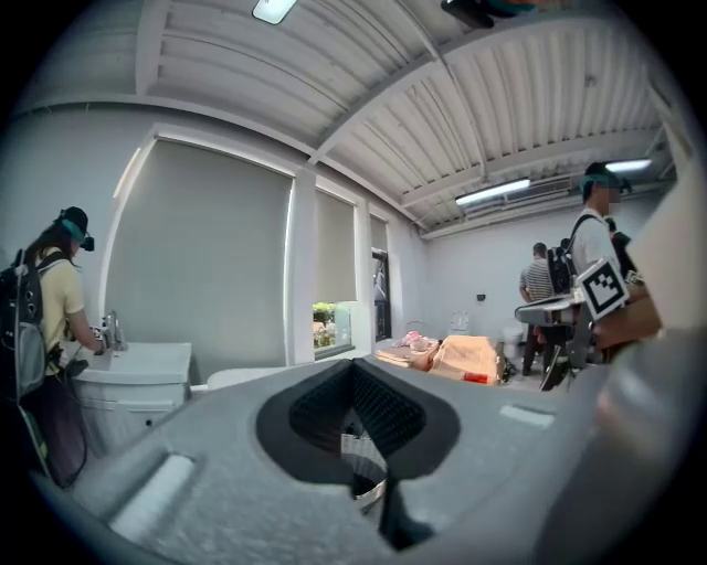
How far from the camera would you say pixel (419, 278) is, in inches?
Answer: 133.4 inches
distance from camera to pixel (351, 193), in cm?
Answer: 222.8 centimetres
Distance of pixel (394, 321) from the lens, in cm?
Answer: 281.9 centimetres
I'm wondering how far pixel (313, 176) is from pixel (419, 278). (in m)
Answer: 2.761 metres
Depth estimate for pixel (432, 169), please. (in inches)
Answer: 80.7 inches
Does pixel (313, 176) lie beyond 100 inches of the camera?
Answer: no
